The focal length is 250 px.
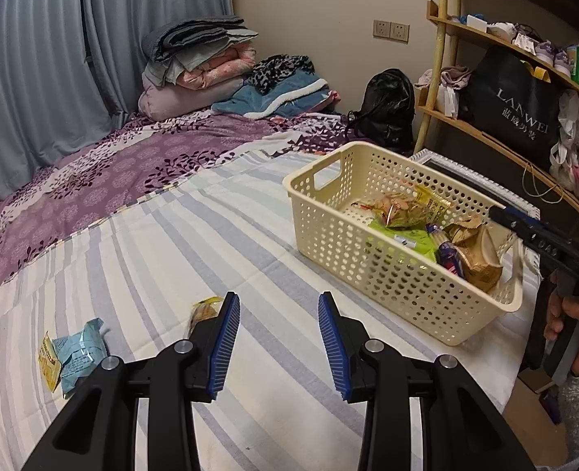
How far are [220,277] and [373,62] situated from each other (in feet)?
3.70

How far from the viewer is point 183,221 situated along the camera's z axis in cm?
41.4

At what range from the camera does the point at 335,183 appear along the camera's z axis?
0.36 m

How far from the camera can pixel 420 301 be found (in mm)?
229

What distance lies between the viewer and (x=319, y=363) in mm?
229

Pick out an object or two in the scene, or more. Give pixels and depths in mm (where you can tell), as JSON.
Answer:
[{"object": "clear yellow-edged cookie pack", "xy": [203, 313]}, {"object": "cream perforated basket", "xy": [337, 230], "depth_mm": 260}, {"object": "light blue snack pack", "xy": [76, 351], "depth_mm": 177}]

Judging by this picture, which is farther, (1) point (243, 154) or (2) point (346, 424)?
(1) point (243, 154)

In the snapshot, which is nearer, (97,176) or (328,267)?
(328,267)

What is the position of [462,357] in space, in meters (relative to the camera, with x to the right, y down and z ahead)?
(0.202, 0.139, 0.214)

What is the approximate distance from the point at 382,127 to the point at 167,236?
807 mm

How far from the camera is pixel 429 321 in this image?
0.23 m

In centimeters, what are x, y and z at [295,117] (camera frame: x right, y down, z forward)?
(2.9, -53.7, 105.7)

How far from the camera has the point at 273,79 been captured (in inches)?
42.13

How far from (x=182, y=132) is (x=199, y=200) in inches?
26.06

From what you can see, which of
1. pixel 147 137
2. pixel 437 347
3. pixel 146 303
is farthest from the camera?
pixel 147 137

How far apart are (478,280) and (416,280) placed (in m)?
0.09

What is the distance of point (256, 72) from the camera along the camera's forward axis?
1.10 meters

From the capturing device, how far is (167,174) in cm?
69.7
